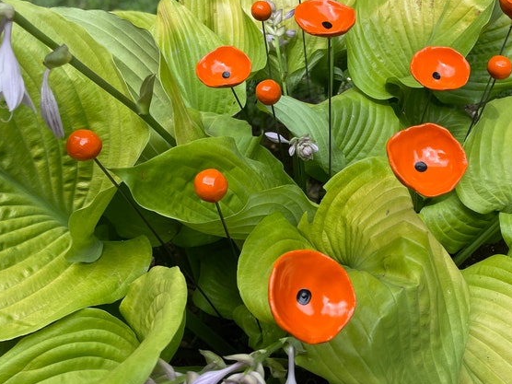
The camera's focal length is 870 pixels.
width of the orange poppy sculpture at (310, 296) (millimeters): 69
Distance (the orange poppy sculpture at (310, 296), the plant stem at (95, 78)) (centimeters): 23.4
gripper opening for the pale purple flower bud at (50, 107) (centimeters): 1.3
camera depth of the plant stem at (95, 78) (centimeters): 66.4
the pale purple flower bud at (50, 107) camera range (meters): 0.624
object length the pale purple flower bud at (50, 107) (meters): 0.050
